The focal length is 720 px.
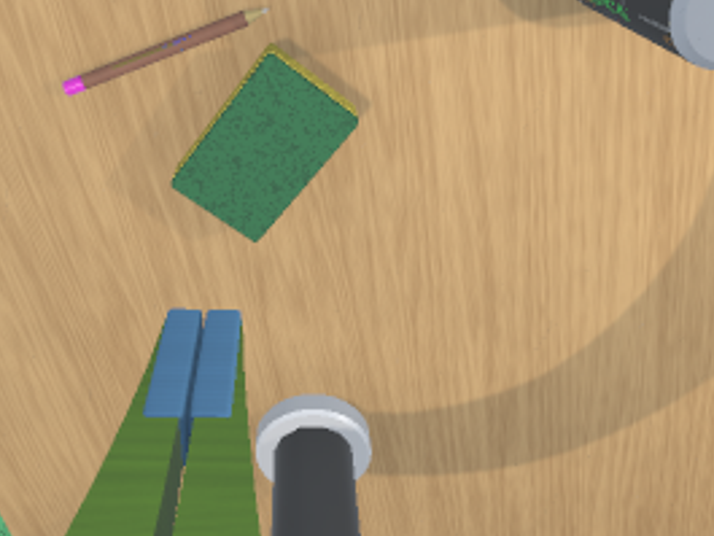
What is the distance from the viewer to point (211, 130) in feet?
1.38

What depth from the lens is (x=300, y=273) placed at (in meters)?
0.51

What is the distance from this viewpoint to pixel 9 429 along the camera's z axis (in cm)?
56.3

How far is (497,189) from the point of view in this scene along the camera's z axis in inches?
19.19

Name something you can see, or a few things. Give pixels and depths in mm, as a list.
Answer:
- sponge (265, 144): 426 mm
- pen (163, 49): 411 mm

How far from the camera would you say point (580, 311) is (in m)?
0.54

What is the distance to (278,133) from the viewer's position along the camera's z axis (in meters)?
0.42

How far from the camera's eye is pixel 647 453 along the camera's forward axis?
24.42 inches
